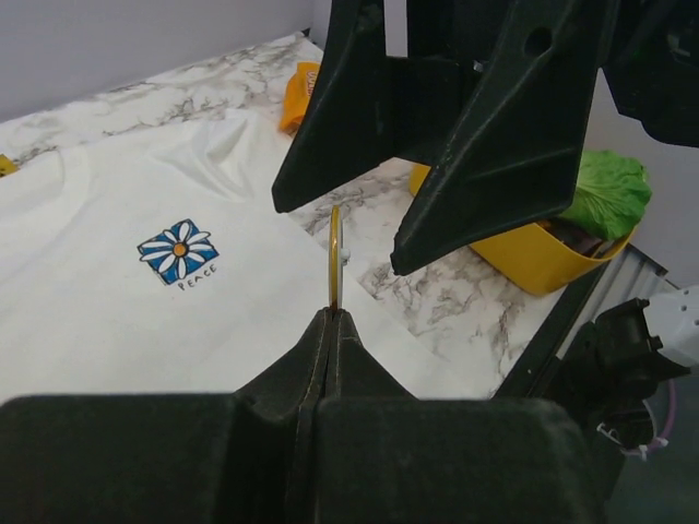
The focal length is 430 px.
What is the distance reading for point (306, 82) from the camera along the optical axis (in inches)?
26.52

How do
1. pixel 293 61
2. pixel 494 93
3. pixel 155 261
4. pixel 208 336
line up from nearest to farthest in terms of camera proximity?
pixel 494 93 < pixel 208 336 < pixel 155 261 < pixel 293 61

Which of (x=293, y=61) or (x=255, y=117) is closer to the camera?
(x=255, y=117)

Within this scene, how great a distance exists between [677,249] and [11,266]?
0.93 meters

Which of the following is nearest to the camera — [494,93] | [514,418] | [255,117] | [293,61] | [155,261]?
[514,418]

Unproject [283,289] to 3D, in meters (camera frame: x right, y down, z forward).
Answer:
(-0.085, 0.028, 0.526)

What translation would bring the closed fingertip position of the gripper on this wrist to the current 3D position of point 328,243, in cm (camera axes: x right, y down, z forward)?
(-2.7, -5.1, 43.7)

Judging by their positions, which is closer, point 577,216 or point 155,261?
point 155,261

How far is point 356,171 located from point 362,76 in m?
0.04

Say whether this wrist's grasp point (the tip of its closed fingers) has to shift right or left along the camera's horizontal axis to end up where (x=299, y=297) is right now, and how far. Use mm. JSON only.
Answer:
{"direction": "left", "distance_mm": 58}

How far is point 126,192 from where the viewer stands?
21.67 inches

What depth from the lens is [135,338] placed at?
0.45 meters

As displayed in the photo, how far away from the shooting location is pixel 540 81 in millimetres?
135

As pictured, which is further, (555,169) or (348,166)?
(348,166)

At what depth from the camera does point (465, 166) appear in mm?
136

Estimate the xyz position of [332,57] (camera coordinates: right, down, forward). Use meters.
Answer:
(-0.009, -0.091, 0.185)

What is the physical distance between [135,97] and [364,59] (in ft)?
1.98

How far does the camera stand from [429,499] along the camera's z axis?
0.095 feet

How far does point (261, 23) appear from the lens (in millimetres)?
800

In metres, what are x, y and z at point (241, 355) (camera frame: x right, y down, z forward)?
(-0.121, 0.096, 0.468)

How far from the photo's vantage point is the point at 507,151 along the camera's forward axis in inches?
5.67

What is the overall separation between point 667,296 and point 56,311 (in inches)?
24.75

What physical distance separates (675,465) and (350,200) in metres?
0.54

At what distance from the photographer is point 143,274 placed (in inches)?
19.43

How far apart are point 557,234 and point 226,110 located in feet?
1.72

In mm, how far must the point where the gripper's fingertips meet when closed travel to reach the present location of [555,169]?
99

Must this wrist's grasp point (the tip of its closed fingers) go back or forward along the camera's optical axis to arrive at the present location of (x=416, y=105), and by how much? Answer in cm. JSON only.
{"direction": "forward", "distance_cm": 5.4}
